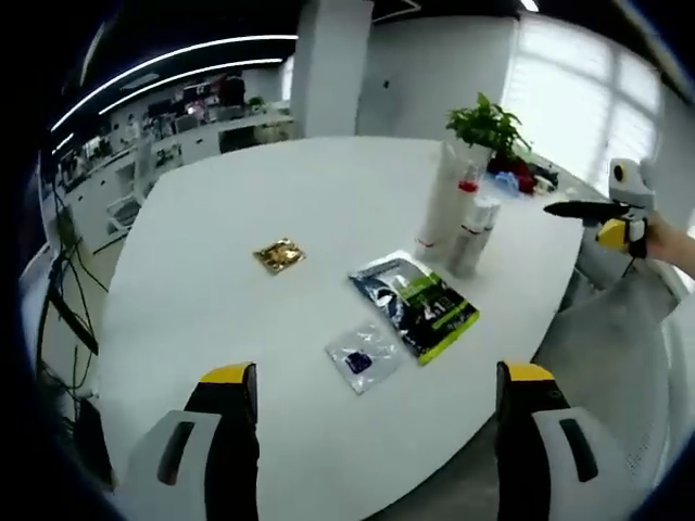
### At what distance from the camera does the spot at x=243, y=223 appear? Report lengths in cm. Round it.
38 cm.

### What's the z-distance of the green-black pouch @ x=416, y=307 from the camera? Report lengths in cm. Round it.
28 cm.

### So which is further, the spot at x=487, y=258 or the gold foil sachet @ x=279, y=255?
The spot at x=487, y=258.

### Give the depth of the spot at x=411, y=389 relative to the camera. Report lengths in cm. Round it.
20 cm.

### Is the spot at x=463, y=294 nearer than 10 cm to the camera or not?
No.

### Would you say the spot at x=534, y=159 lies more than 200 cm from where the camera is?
No.

